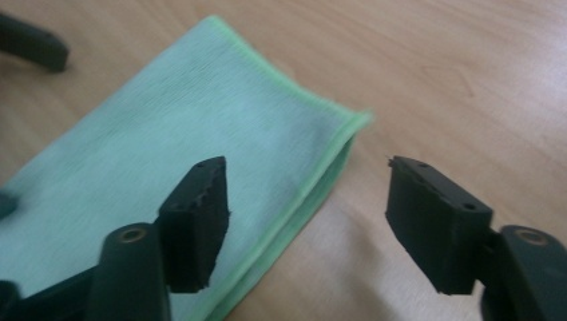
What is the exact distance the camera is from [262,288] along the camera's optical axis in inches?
4.79

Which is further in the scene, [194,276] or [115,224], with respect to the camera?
[115,224]

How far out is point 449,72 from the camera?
166 millimetres

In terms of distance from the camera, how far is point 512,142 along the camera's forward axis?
146 millimetres

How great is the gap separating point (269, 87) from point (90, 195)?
4.07 inches

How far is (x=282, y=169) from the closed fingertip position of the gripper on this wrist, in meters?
0.03

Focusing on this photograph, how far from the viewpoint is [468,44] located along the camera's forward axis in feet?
0.57

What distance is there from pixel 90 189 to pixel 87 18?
0.447 ft

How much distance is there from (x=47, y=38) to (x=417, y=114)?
21.0 cm

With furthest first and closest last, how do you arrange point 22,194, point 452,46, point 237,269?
point 452,46 > point 22,194 > point 237,269

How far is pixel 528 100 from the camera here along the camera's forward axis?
0.16 metres

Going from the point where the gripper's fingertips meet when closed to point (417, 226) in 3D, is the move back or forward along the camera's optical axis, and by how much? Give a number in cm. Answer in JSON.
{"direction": "back", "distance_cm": 3.0}

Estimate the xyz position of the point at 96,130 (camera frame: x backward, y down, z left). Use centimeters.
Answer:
(-15.0, -1.5, 9.6)

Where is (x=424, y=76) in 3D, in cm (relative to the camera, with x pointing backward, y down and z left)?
(-16.6, -4.8, -8.1)

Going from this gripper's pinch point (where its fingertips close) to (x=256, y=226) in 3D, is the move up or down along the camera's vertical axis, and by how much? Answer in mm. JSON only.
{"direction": "down", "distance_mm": 23}

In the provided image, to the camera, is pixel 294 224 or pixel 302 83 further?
pixel 302 83

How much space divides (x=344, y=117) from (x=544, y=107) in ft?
0.36

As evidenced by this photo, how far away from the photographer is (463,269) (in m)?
0.07

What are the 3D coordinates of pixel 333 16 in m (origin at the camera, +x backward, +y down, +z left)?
(-0.191, -0.094, -0.033)

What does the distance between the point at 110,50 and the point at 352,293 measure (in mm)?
200

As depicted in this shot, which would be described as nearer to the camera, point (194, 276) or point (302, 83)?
point (194, 276)

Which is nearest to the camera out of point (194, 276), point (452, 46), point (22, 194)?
point (194, 276)

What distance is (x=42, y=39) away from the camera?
162 mm

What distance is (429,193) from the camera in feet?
0.25

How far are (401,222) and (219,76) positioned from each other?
11.5cm

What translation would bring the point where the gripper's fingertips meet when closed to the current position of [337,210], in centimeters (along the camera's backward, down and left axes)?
(-2.2, 1.7, -1.6)

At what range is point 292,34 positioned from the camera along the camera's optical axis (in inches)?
7.30
